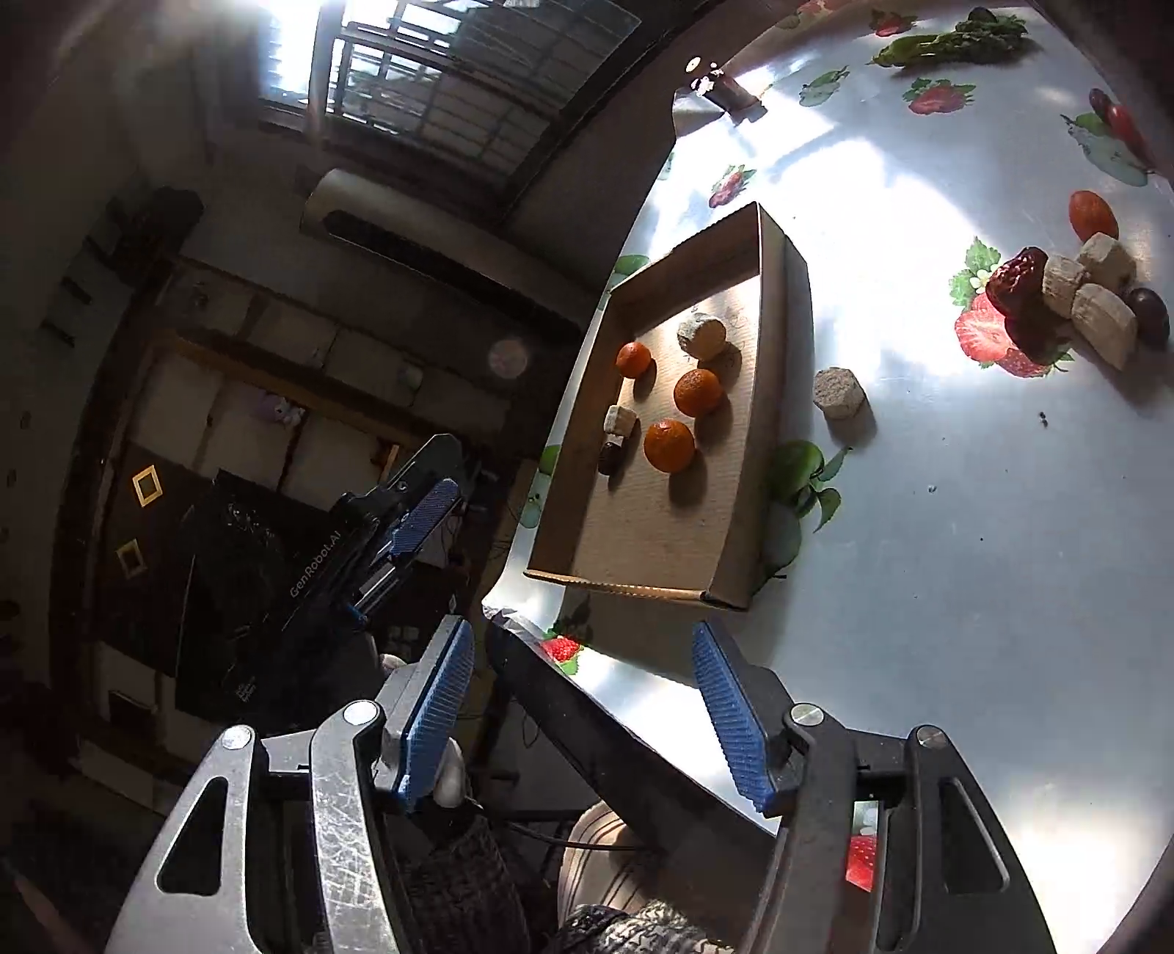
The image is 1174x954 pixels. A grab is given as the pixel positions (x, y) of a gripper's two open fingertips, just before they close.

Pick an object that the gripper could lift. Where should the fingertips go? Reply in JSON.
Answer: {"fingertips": [[686, 379], [743, 314]]}

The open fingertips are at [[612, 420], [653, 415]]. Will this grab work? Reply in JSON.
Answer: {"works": true}

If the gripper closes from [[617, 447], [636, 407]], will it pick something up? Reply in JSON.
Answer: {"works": true}

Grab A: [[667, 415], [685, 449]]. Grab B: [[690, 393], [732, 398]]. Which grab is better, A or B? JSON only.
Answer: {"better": "B", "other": "misses"}

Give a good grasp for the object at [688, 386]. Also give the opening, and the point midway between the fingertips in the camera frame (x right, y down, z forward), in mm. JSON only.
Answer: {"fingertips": [[674, 420], [743, 371]], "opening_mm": 64, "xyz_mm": [87, -75, 293]}

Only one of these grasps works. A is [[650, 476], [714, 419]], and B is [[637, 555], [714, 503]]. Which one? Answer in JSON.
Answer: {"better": "A", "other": "misses"}

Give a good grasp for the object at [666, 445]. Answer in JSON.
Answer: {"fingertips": [[662, 488], [705, 420]]}

